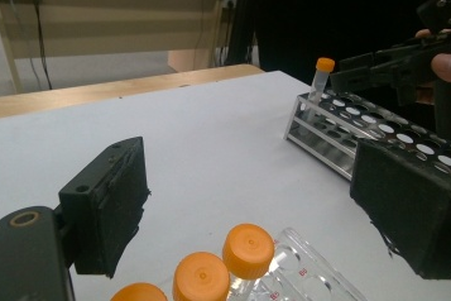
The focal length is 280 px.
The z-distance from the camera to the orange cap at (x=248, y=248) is 11 centimeters.
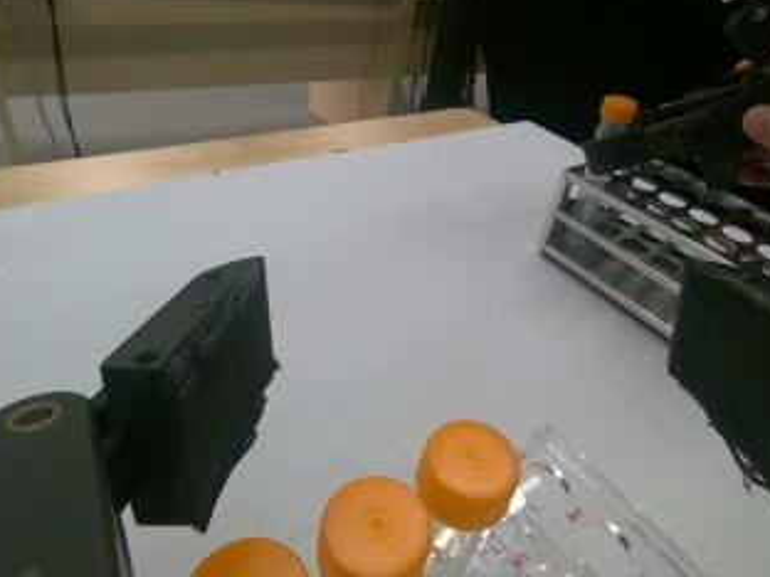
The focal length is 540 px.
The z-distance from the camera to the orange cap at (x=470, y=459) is 11 centimeters.
